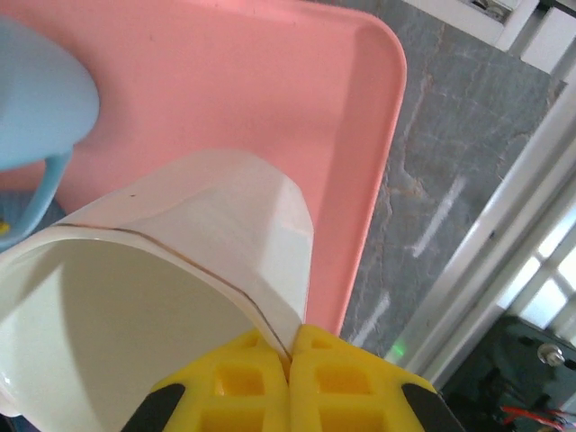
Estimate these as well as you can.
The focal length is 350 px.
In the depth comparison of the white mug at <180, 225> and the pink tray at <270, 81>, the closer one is the white mug.
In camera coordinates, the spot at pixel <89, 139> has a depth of 0.236 metres.
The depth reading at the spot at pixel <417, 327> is 0.250 metres.
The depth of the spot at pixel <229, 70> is 0.215 metres.
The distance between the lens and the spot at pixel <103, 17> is 0.214 metres.
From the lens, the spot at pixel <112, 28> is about 0.215 metres away.
